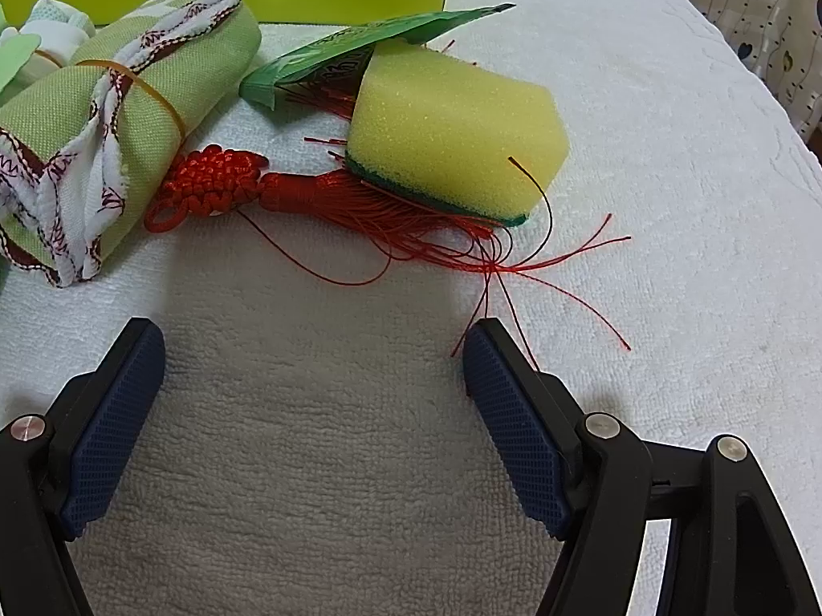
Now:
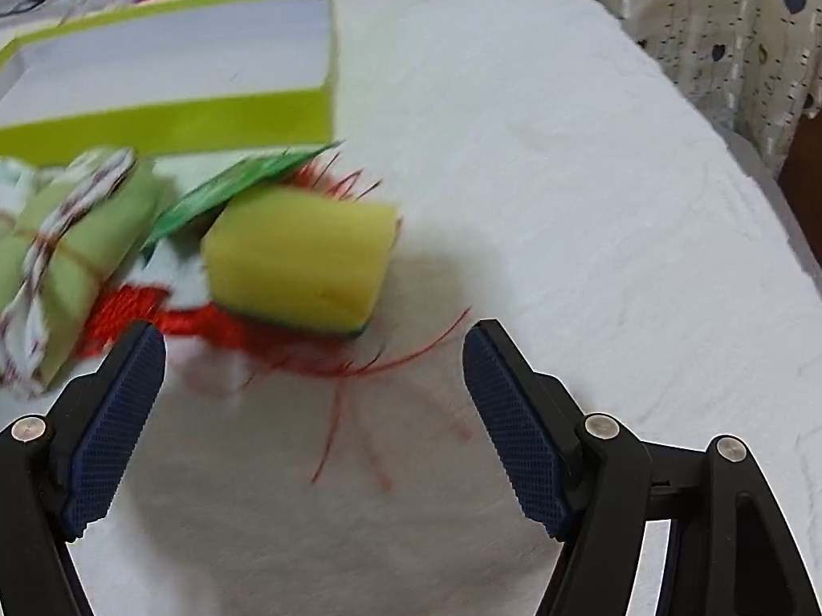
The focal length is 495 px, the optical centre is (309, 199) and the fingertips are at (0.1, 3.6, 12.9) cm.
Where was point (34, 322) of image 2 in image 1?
[106, 167]
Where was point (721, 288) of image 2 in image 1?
[802, 242]
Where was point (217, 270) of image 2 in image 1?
[366, 121]
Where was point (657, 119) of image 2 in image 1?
[731, 81]
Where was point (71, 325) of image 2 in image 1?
[145, 185]
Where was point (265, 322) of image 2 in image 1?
[412, 194]
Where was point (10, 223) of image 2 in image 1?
[57, 63]
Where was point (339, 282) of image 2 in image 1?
[531, 143]
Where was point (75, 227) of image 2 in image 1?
[161, 62]
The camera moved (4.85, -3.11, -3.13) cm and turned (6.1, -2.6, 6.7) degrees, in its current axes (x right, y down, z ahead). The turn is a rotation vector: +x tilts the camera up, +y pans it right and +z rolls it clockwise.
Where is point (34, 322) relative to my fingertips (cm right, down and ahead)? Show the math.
In image 1: (106, 167)
Lens distortion: too large to triangulate
Depth by eye ≈ 14.2 cm
Right of the camera ≈ -9.1 cm
Down from the camera ≈ 4.1 cm
Offset = (right, down, depth) - fingertips = (-9.1, 4.1, 14.2) - (0.1, 3.6, 12.9) = (-9.2, 0.5, 1.3) cm
If I closed now, would that point be between the fingertips? no
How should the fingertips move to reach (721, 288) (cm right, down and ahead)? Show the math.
In image 1: (802, 242)
Lens distortion: too large to triangulate
Depth by eye ≈ 15.2 cm
Right of the camera ≈ 17.4 cm
Down from the camera ≈ 3.7 cm
Offset = (right, down, depth) - fingertips = (17.4, 3.7, 15.2) - (0.1, 3.6, 12.9) = (17.3, 0.1, 2.3) cm
If I closed now, would that point be between the fingertips? no
